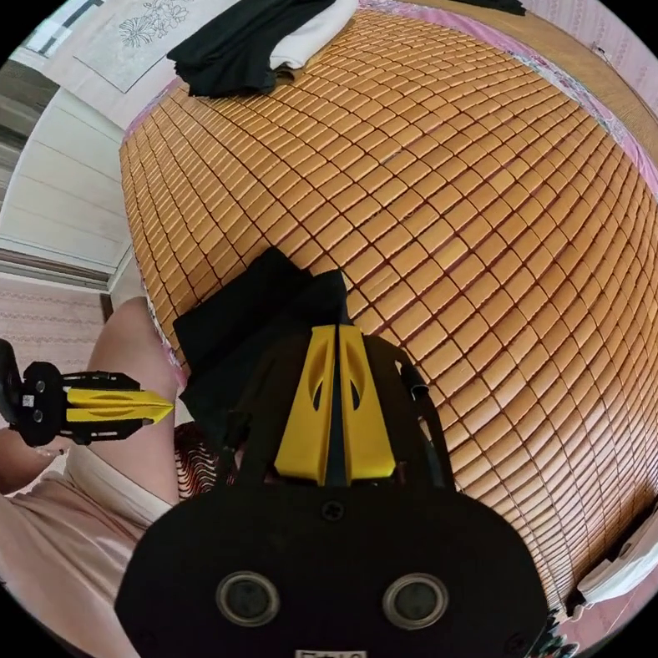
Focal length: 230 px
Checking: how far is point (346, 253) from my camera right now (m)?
0.198 metres
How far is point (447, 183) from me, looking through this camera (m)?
0.181 metres
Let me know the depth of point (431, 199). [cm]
18.3 centimetres
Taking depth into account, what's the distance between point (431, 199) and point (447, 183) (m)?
0.028 metres
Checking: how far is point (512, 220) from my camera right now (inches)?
6.5 inches
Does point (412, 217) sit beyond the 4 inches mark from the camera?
yep
